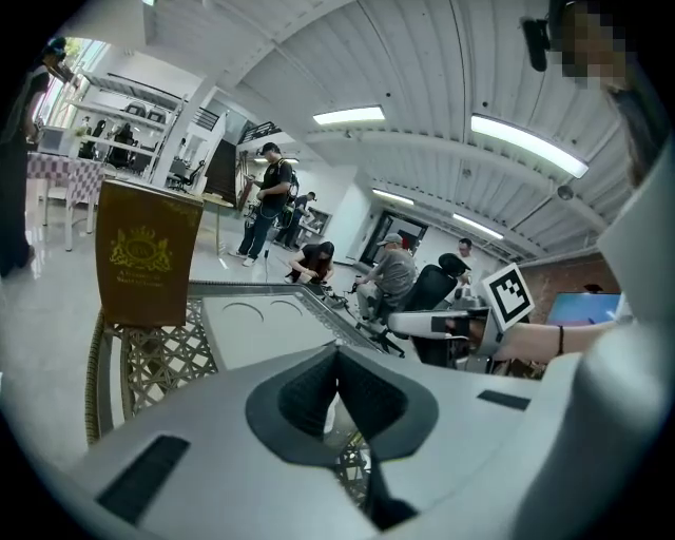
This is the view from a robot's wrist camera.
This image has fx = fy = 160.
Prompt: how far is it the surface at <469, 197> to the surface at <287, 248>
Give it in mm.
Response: 4342mm.

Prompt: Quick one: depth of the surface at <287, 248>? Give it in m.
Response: 3.930m.

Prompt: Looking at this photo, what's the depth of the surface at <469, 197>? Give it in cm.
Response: 255.5cm.

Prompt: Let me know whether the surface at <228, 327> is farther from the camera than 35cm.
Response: No.

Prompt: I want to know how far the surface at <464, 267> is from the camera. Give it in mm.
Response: 1038mm.

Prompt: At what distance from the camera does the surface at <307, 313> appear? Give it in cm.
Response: 39.0cm.

